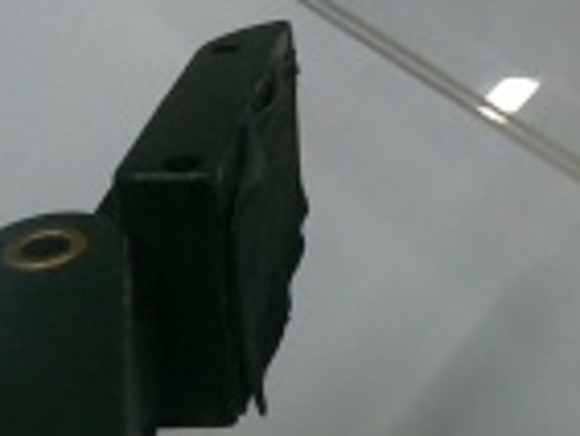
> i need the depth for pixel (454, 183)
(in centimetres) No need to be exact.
about 16 cm
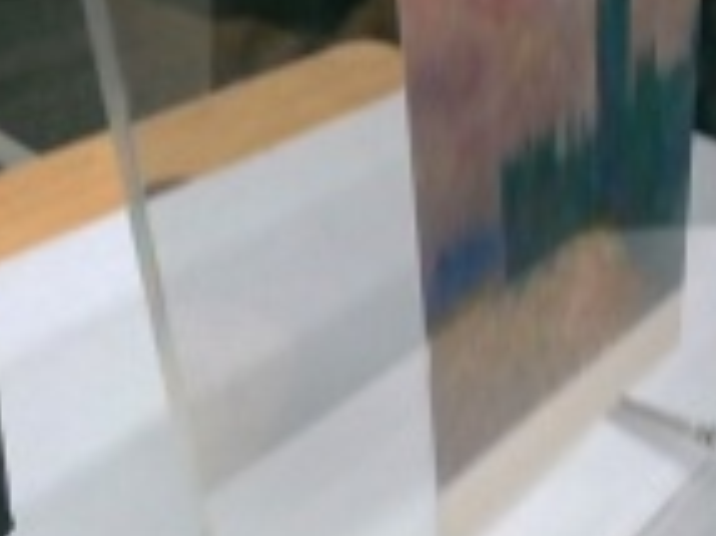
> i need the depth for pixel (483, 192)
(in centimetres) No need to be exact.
about 25 cm
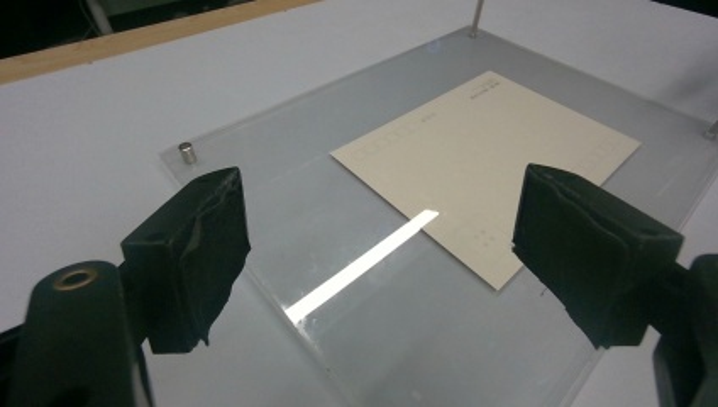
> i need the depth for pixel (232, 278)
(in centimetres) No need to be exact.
about 9 cm
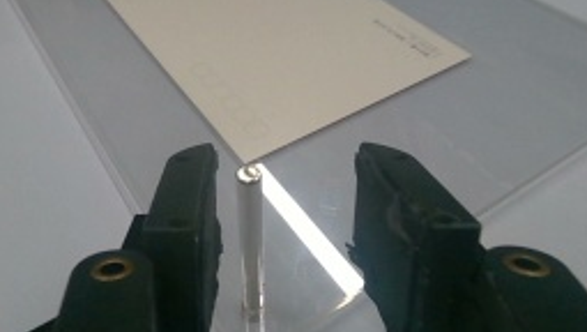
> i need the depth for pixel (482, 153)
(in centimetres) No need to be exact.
about 22 cm
